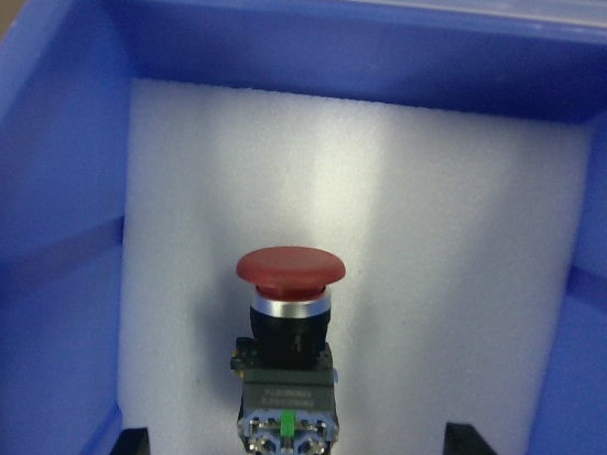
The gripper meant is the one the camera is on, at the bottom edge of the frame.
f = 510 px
How far off is the red-capped button at [284, 272] from the hand's fingertips in centimeters? 5.3
